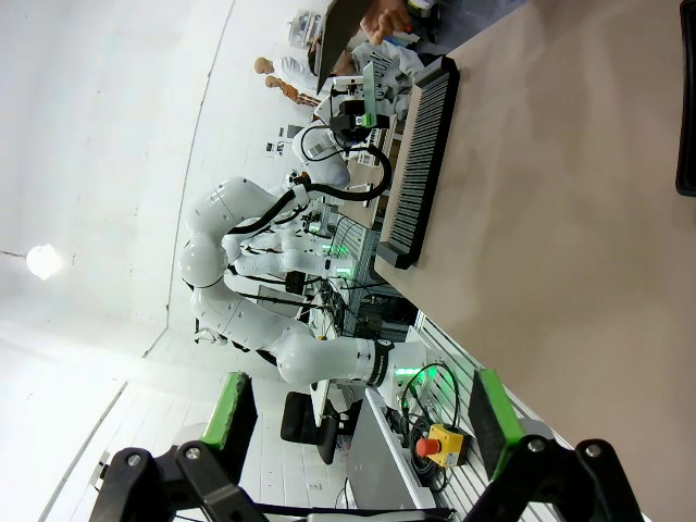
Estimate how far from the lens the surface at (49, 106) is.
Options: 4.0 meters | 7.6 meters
4.0 meters
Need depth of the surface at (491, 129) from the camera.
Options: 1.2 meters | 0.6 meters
0.6 meters
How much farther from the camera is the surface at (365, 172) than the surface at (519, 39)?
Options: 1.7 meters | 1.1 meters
1.7 meters
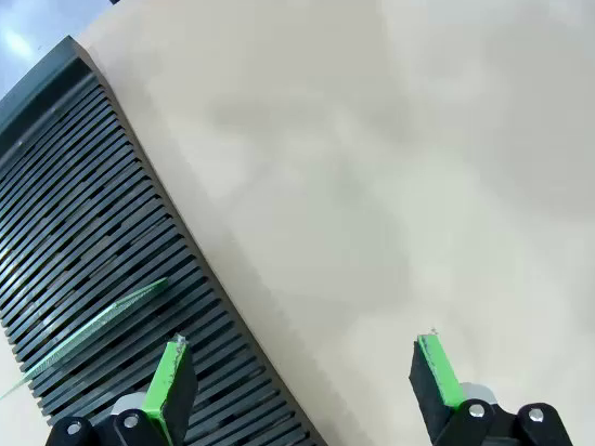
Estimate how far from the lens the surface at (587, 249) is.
0.2 meters.
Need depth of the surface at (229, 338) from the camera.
0.2 meters.
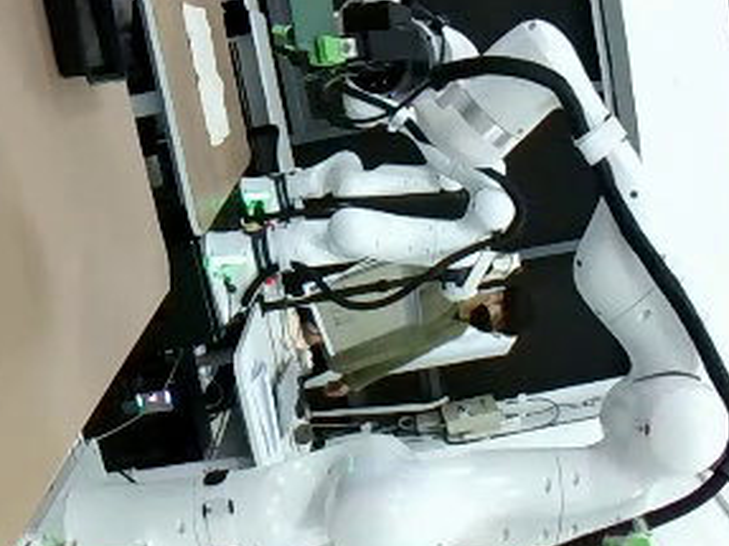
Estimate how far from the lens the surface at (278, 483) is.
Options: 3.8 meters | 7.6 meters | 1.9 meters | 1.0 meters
1.0 meters
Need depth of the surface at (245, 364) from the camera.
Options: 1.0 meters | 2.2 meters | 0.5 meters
2.2 meters
